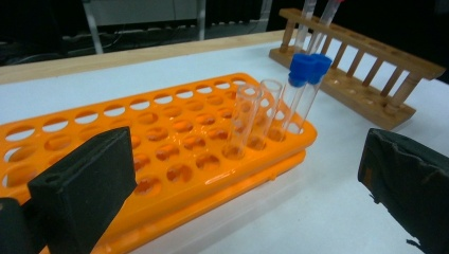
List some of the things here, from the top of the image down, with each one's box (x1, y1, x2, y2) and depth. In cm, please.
1. clear test tube: [294, 0, 317, 53], 40.1 cm
2. clear test tube: [306, 0, 343, 54], 36.2 cm
3. wooden test tube rack: [269, 8, 445, 130], 30.4 cm
4. clear test tube: [287, 54, 331, 132], 16.5 cm
5. orange test tube rack: [0, 73, 317, 253], 19.4 cm
6. clear test tube: [247, 79, 284, 150], 15.8 cm
7. clear test tube: [222, 84, 262, 160], 15.6 cm

